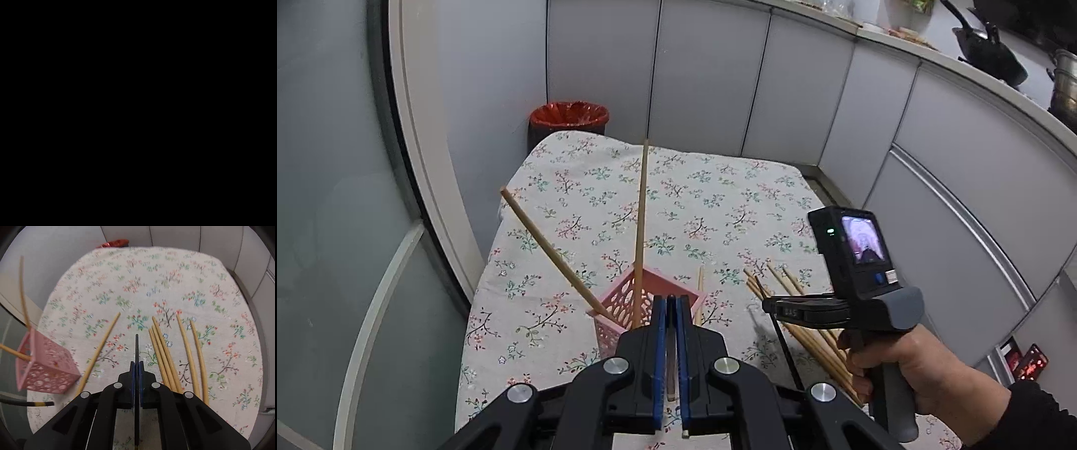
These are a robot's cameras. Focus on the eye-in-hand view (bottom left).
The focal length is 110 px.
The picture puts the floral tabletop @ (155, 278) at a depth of 21.8 centimeters.
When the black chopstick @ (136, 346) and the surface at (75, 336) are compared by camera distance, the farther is the surface at (75, 336).
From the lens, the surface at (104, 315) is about 20.1 centimeters away.
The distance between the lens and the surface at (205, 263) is 21.9 centimeters.
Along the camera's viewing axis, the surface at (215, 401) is 10.1 centimeters out.
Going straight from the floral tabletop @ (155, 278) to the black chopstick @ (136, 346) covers 17.1 centimeters.
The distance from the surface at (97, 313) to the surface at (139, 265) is 18.7 centimeters.
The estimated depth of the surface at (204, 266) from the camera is 21.4 centimeters.
